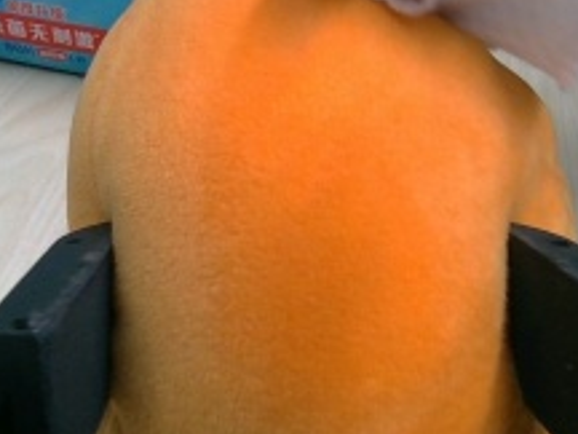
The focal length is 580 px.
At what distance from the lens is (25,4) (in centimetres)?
22.9

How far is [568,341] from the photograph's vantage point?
3.14 inches

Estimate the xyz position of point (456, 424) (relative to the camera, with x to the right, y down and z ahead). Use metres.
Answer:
(0.023, 0.028, 0.080)

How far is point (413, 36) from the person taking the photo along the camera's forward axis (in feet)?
0.291

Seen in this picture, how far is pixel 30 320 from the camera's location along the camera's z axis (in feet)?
0.210

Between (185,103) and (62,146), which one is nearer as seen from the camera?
(185,103)

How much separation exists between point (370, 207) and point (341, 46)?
0.96 inches

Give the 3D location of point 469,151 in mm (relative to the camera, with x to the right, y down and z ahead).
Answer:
(26, -10, 87)

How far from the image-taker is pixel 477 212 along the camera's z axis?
86 mm

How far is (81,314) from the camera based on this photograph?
0.236ft

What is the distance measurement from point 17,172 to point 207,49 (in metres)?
0.159

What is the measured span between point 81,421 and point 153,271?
0.021m

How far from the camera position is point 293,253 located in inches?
3.01

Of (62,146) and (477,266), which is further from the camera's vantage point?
(62,146)

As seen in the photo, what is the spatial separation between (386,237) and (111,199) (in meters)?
0.041

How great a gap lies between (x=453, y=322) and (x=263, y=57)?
46mm

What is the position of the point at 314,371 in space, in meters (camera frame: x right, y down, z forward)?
(0.003, 0.020, 0.074)

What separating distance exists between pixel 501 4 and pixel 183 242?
0.222 feet

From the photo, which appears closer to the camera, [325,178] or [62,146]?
[325,178]

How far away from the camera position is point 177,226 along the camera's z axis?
78 millimetres

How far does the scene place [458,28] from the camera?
0.092m
